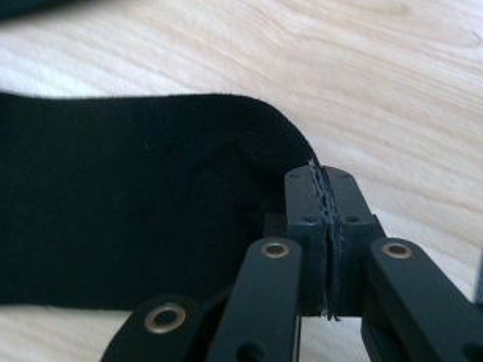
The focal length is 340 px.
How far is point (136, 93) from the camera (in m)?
0.150
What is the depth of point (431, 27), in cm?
18.0
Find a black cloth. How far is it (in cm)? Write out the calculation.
Location: (117, 191)
Endpoints: (130, 307), (134, 98)
Apparent size = sqrt((134 - 130)^2 + (307 - 98)^2) = 209 px
Actual size: about 8.5 cm
Distance from the camera = focal length * actual size / apparent size = 340 * 8.5 / 209 = 13.8 cm
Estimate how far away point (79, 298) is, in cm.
11.8
